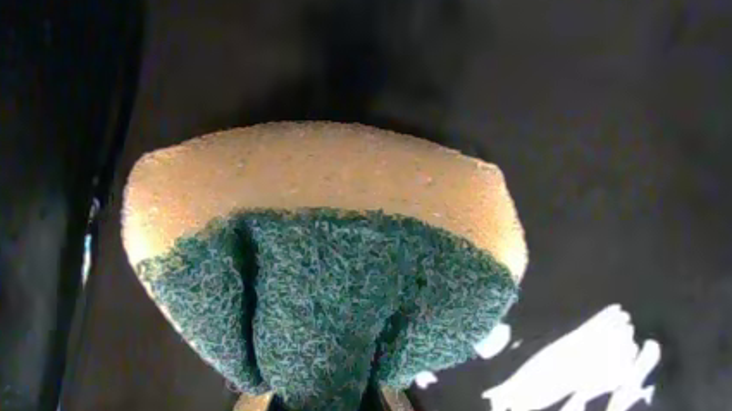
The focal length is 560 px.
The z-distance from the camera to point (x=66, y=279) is 10.3cm.
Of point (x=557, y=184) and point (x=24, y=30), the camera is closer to point (x=24, y=30).
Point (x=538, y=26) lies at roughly 9.5cm from the camera.
